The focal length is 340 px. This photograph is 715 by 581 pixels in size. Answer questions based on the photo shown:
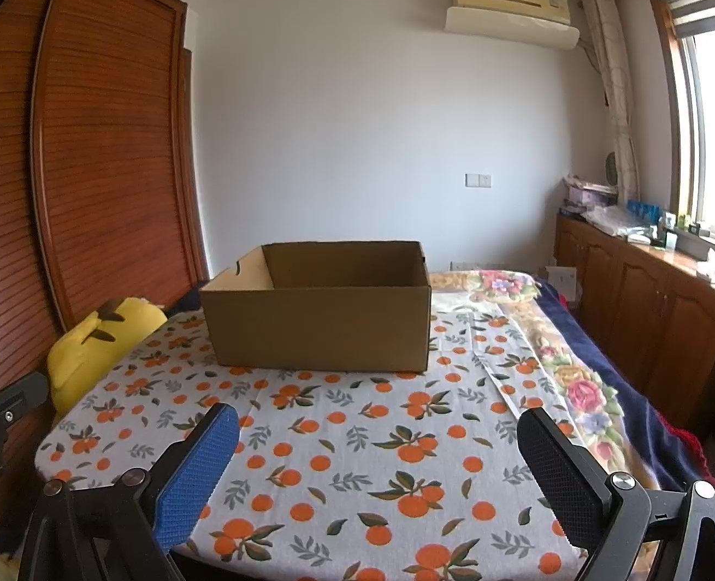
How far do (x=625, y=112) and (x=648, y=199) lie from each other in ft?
1.793

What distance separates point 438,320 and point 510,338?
131mm

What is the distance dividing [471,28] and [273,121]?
1.422 meters

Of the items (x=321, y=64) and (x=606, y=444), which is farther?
(x=321, y=64)

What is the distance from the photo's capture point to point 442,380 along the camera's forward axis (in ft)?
1.346

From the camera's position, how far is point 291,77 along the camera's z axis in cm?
186.5

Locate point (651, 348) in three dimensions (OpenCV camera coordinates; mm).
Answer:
(1275, 233, 1034)

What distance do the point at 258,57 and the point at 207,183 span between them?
97.3 centimetres

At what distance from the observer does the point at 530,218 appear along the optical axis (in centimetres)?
204.2

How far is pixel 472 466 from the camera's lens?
278 mm

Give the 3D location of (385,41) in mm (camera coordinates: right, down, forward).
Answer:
(148, -1603, 1720)

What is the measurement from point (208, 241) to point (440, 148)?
5.757ft

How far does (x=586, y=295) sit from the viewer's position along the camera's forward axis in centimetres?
163.7

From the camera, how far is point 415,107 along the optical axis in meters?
1.878

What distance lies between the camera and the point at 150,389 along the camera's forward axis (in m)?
0.408

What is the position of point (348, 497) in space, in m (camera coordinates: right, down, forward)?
(-0.010, 0.182, 0.258)

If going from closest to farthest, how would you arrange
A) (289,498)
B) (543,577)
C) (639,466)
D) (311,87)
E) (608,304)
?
(543,577)
(289,498)
(639,466)
(608,304)
(311,87)

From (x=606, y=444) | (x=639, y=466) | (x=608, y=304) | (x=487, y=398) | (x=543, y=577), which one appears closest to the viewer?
(x=543, y=577)

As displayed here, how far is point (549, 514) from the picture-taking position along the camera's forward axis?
207 millimetres

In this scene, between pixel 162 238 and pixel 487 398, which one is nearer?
pixel 487 398

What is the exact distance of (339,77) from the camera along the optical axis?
1847mm

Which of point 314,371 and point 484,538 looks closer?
point 484,538

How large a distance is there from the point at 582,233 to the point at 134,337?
2.166 meters
